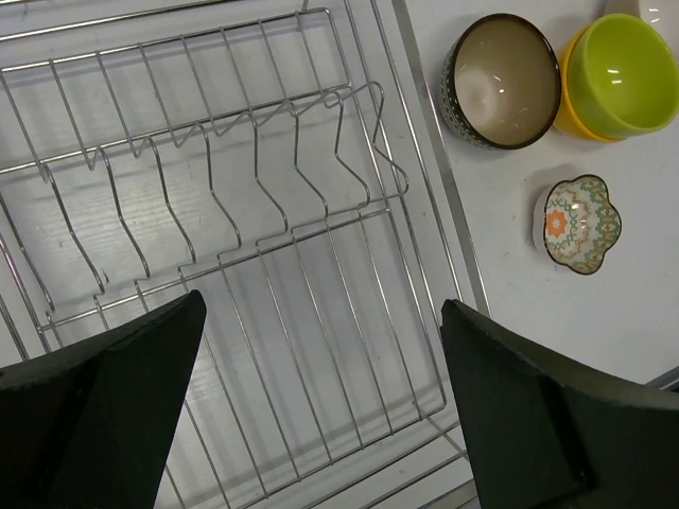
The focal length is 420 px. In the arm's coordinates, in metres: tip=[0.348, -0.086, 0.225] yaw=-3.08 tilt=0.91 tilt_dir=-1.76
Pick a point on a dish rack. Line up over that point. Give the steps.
Dish rack: at (239, 156)
Where the gripper would land: (255, 275)
Gap right in the image: about -0.015 m
Gap up in the image: about 0.099 m
Image right, in the arm's axes = (cos(yaw), sin(yaw)) = (cos(-3.08), sin(-3.08)) = (-0.998, -0.062)
Image up, in the arm's axes = (-sin(yaw), cos(yaw)) = (0.062, -0.998)
Move = gap right * image right + gap up * image up = -0.015 * (-0.998, -0.062) + 0.099 * (0.062, -0.998) = (0.021, -0.098) m
Target = tip + move = (0.348, -0.086) + (0.021, -0.098) = (0.369, -0.184) m
Length of the move = sqrt(0.021^2 + (-0.098)^2) = 0.100 m
Lined up before the move (within 0.02 m)? 0.100 >= 0.02, so no
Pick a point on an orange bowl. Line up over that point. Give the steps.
Orange bowl: at (567, 121)
Where the gripper would land: (255, 275)
Gap right in the image: about 0.283 m
Gap up in the image: about 0.147 m
Image right, in the arm's axes = (cos(yaw), sin(yaw)) = (cos(-3.08), sin(-3.08)) = (-0.998, -0.062)
Image up, in the arm's axes = (-sin(yaw), cos(yaw)) = (0.062, -0.998)
Move = gap right * image right + gap up * image up = 0.283 * (-0.998, -0.062) + 0.147 * (0.062, -0.998) = (-0.273, -0.164) m
Target = tip + move = (0.348, -0.086) + (-0.273, -0.164) = (0.075, -0.250) m
Length of the move = sqrt((-0.273)^2 + (-0.164)^2) = 0.318 m
Lined up before the move (within 0.02 m)? 0.318 >= 0.02, so no
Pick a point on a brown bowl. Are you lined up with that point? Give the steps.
Brown bowl: at (501, 76)
Where the gripper would land: (255, 275)
Gap right in the image: about 0.227 m
Gap up in the image: about 0.190 m
Image right, in the arm's axes = (cos(yaw), sin(yaw)) = (cos(-3.08), sin(-3.08)) = (-0.998, -0.062)
Image up, in the arm's axes = (-sin(yaw), cos(yaw)) = (0.062, -0.998)
Move = gap right * image right + gap up * image up = 0.227 * (-0.998, -0.062) + 0.190 * (0.062, -0.998) = (-0.215, -0.204) m
Target = tip + move = (0.348, -0.086) + (-0.215, -0.204) = (0.133, -0.290) m
Length of the move = sqrt((-0.215)^2 + (-0.204)^2) = 0.296 m
Lined up (within 0.02 m)? 0.296 >= 0.02, so no
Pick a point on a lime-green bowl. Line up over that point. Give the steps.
Lime-green bowl: at (623, 73)
Where the gripper would land: (255, 275)
Gap right in the image: about 0.345 m
Gap up in the image: about 0.198 m
Image right, in the arm's axes = (cos(yaw), sin(yaw)) = (cos(-3.08), sin(-3.08)) = (-0.998, -0.062)
Image up, in the arm's axes = (-sin(yaw), cos(yaw)) = (0.062, -0.998)
Move = gap right * image right + gap up * image up = 0.345 * (-0.998, -0.062) + 0.198 * (0.062, -0.998) = (-0.332, -0.219) m
Target = tip + move = (0.348, -0.086) + (-0.332, -0.219) = (0.016, -0.305) m
Length of the move = sqrt((-0.332)^2 + (-0.219)^2) = 0.398 m
Lined up before the move (within 0.02 m)? 0.398 >= 0.02, so no
